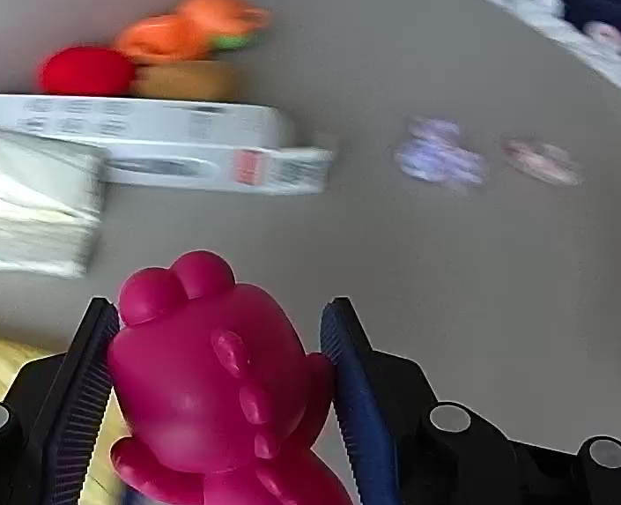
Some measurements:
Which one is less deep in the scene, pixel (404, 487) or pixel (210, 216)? Pixel (404, 487)
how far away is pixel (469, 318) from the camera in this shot Roughly 0.223 m
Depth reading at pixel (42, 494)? Roughly 0.064 m
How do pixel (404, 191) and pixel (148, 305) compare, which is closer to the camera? Pixel (148, 305)
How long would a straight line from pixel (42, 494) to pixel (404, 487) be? Roughly 0.051 m
